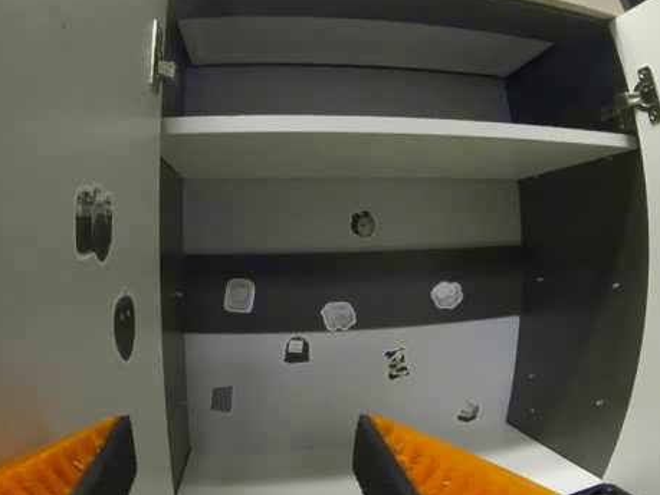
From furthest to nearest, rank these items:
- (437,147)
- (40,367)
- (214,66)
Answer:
(214,66) → (437,147) → (40,367)

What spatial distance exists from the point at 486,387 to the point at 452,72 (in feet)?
1.66

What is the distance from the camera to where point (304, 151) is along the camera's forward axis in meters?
0.42

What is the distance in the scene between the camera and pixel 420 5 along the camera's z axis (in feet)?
1.26

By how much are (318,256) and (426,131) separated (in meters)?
0.26

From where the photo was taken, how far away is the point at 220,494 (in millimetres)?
446

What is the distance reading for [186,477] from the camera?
0.48 metres

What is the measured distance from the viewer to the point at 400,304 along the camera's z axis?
591 mm

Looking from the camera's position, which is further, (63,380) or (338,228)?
(338,228)

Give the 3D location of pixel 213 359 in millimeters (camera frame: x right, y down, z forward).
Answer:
(-145, 165, 561)

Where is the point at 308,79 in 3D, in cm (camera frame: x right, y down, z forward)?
(-2.3, -25.3, 57.7)

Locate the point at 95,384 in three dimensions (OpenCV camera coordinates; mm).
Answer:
(-101, 72, 176)

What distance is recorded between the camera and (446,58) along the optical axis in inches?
21.09

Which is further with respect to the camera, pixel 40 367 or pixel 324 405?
pixel 324 405

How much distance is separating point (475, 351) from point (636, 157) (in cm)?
35.8

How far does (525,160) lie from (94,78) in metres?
0.43

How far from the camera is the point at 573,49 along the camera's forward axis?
440mm

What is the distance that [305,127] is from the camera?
13.70 inches

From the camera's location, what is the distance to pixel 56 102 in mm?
140

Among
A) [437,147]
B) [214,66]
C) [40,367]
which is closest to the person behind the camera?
[40,367]

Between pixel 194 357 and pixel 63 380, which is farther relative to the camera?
pixel 194 357

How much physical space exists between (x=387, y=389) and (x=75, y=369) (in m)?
0.50

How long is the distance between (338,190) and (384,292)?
0.16m
